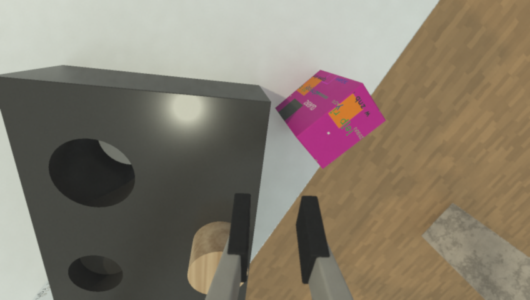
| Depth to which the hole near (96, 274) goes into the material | 0.016m |
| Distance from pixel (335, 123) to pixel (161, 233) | 0.146m |
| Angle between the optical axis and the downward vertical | 25 deg |
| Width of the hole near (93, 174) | 0.050m |
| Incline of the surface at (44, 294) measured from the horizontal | 90 deg |
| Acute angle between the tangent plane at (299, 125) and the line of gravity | 0 deg |
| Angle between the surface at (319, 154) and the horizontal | 0 deg |
